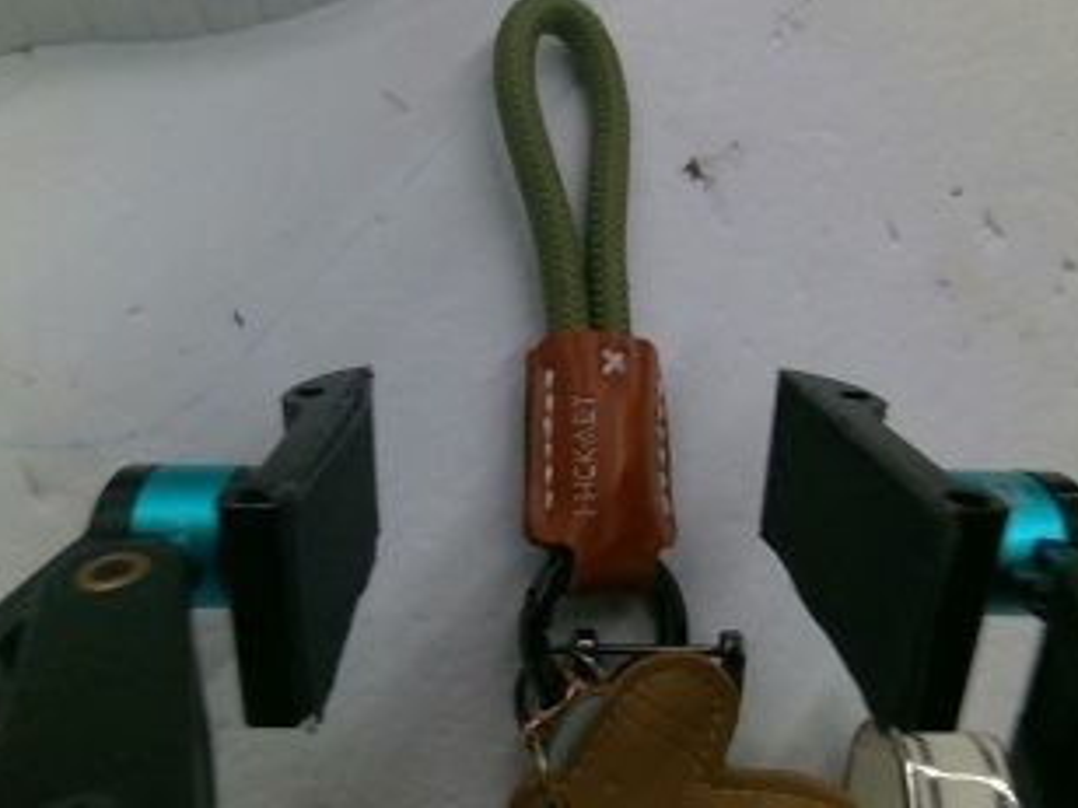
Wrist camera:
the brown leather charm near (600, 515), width 2.2 centimetres
